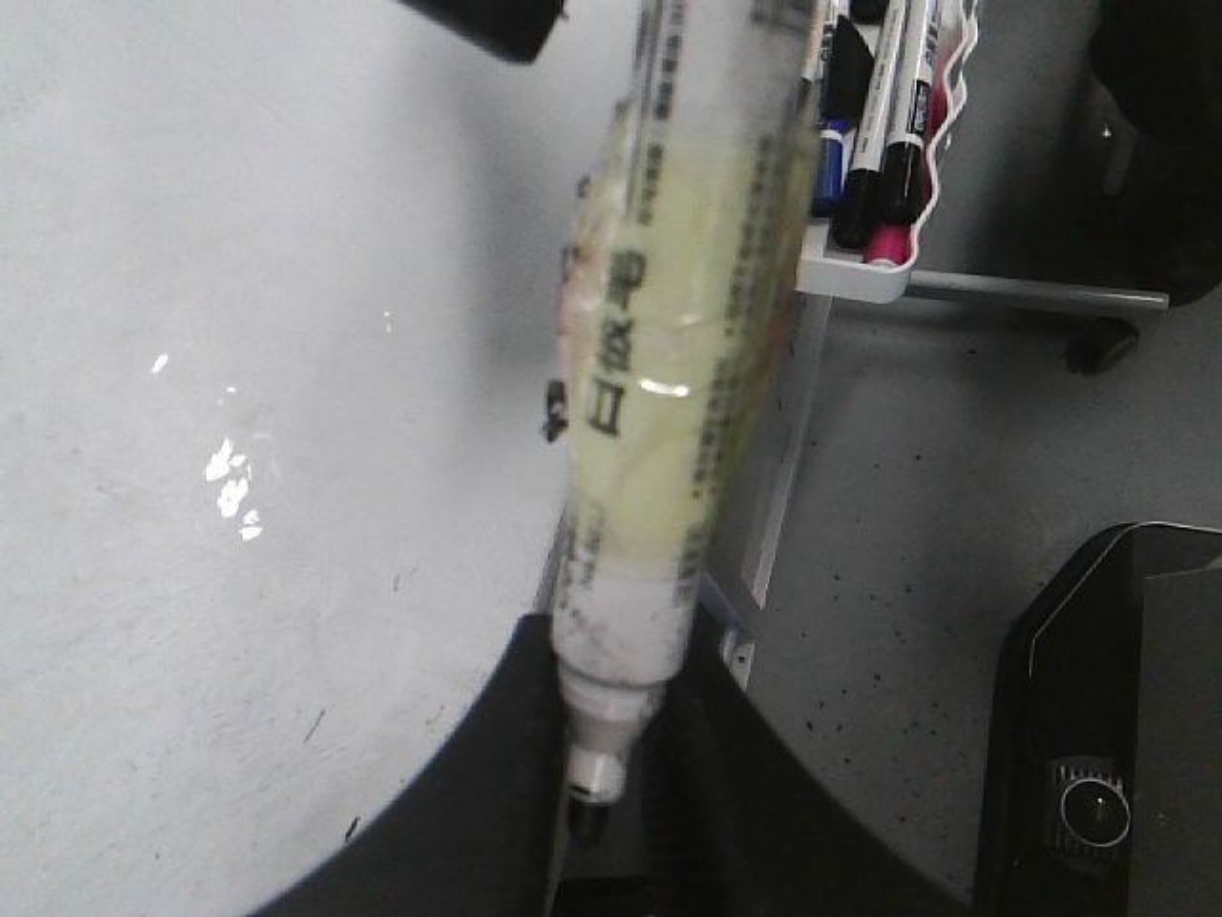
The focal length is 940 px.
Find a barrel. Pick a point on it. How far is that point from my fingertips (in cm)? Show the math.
Where the fingertips would meet: pixel (609, 688), depth ≈ 11.6 cm
Barrel: pixel (678, 383), depth ≈ 8.2 cm
Forward = object depth − fingertip depth = 8.2 − 11.6 = -3.4 cm
Right of the fingertips ≈ 0.6 cm
Down from the fingertips ≈ -3.6 cm
Distance = √(forward² + right² + down²) = √((-3.4)² + 0.6² + (-3.6)²) = 5.0 cm
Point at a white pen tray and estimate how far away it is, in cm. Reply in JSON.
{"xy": [839, 268], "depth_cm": 38.1}
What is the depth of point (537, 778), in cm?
8.0
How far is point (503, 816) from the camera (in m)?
0.072
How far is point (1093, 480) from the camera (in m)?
1.014
